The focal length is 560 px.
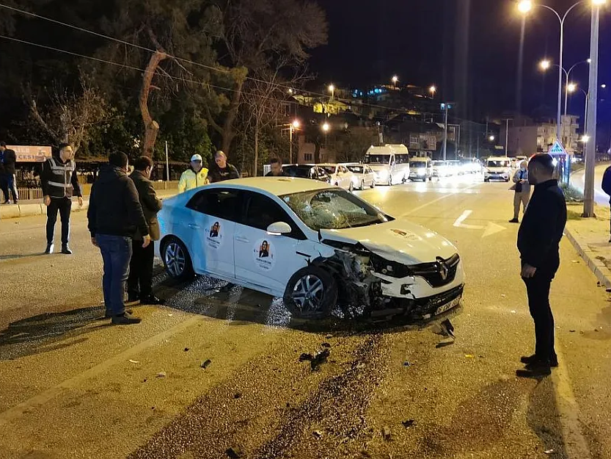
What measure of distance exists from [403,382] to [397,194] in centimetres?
2214

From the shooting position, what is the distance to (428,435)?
3.70 m

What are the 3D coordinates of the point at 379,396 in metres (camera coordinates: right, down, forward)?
(0.56, 1.26, 4.28)

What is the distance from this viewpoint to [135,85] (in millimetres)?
30507

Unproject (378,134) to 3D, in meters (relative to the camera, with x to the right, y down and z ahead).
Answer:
(7.34, -9.66, 57.33)

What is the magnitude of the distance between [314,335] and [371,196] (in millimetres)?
19231

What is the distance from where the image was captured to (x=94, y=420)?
383 cm

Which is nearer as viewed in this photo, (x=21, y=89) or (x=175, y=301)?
(x=175, y=301)

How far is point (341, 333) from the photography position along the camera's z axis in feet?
18.5

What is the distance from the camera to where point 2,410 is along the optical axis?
395 centimetres

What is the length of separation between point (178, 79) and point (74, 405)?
2951 cm

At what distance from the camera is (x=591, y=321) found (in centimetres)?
638

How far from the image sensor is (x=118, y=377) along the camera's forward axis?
454 centimetres

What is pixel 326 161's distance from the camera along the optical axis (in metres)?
53.3

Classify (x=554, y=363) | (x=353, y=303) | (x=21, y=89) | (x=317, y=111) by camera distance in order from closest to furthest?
(x=554, y=363) < (x=353, y=303) < (x=21, y=89) < (x=317, y=111)

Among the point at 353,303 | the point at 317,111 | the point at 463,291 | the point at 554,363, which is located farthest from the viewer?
the point at 317,111

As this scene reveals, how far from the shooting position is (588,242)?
11335mm

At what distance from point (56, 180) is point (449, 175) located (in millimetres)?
41869

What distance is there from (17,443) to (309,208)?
4048mm

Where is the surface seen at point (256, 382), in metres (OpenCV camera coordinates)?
(-0.39, 1.21, 4.46)

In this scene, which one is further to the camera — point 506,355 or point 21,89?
point 21,89

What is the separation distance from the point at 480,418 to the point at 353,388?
3.14ft
